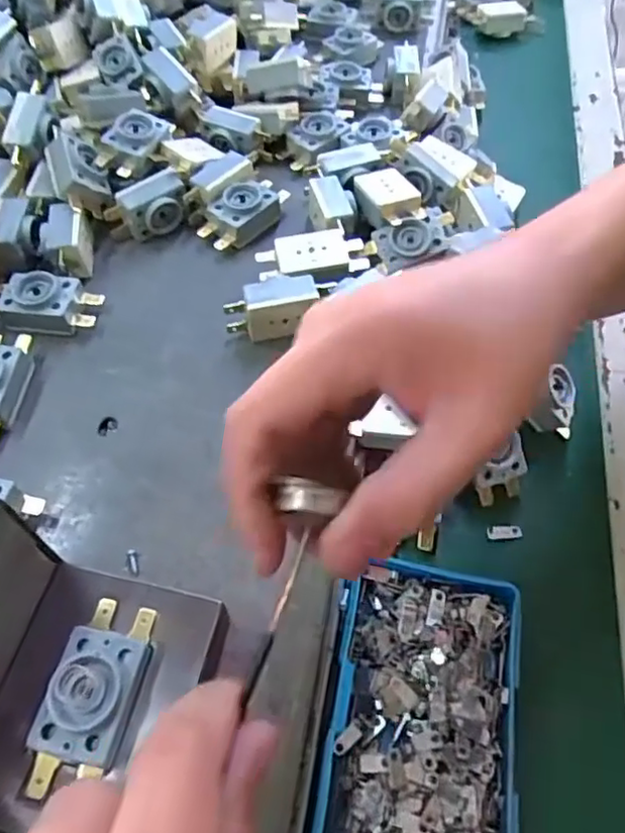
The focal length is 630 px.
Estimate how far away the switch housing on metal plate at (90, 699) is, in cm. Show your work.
Edge pixels: (115, 599), (37, 801)
Actual size ≈ 7.3 cm
Size in the image = √((115 - 37)² + (801 - 599)²) = 217 px
Distance from the camera = focal length × actual size / size in the image = 630 × 7.3 / 217 = 21.2 cm
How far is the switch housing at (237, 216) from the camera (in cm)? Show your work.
Edge pixels: (219, 251), (283, 190)
Actual size ≈ 5.4 cm
Size in the image = √((283 - 219)² + (251 - 190)²) = 88 px
Distance from the camera = focal length × actual size / size in the image = 630 × 5.4 / 88 = 38.7 cm
